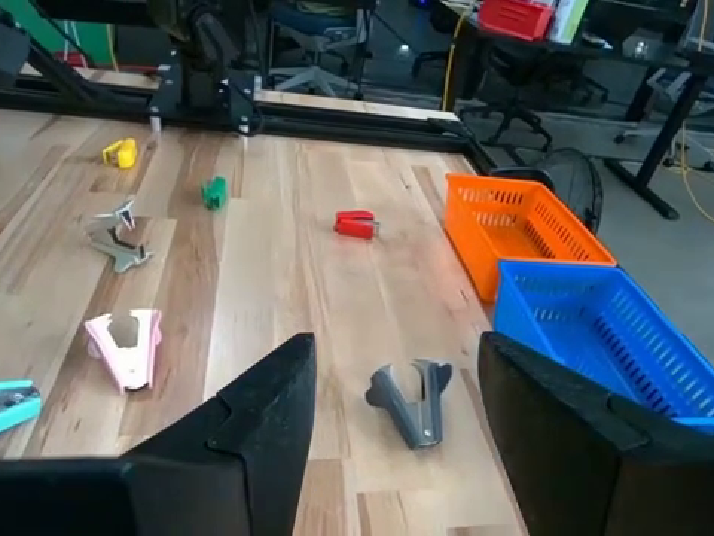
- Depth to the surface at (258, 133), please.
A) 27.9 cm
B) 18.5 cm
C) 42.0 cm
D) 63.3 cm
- D) 63.3 cm
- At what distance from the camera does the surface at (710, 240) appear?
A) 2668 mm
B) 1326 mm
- A) 2668 mm
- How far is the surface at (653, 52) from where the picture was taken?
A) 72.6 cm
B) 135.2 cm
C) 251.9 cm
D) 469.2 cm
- C) 251.9 cm
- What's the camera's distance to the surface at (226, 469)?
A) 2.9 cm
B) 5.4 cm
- B) 5.4 cm
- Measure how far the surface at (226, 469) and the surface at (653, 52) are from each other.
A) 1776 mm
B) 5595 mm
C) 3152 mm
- C) 3152 mm
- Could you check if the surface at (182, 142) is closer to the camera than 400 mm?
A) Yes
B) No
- B) No
